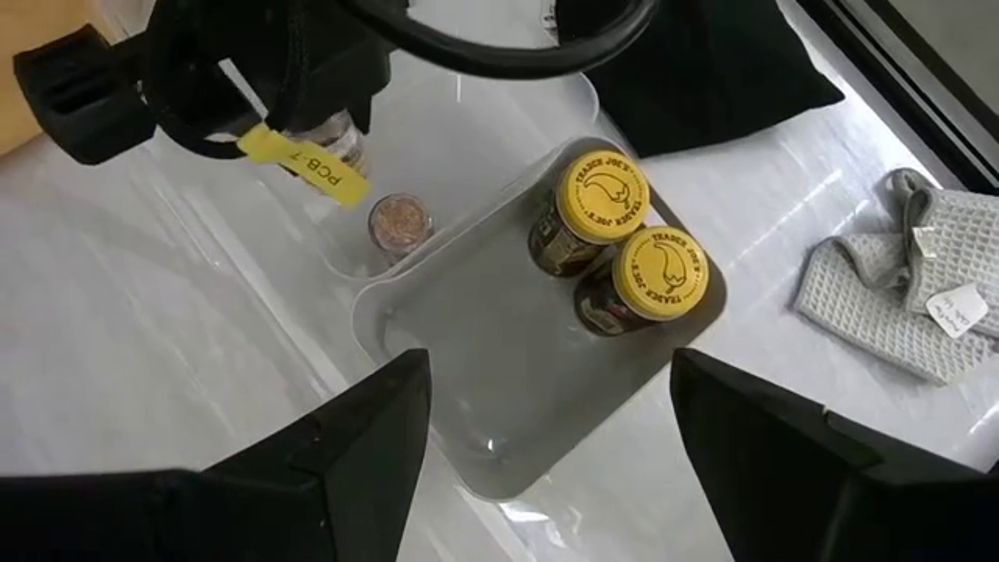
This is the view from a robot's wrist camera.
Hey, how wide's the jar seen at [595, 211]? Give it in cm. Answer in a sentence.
From the image, the width of the jar seen at [595, 211] is estimated at 4.3 cm.
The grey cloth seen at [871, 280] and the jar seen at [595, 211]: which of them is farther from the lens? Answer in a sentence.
Ranking the grey cloth seen at [871, 280] and the jar seen at [595, 211] by depth, the farther comes out as the grey cloth.
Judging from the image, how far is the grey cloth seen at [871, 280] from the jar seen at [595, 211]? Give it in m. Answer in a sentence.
The distance from the grey cloth seen at [871, 280] to the jar seen at [595, 211] is 0.284 m.
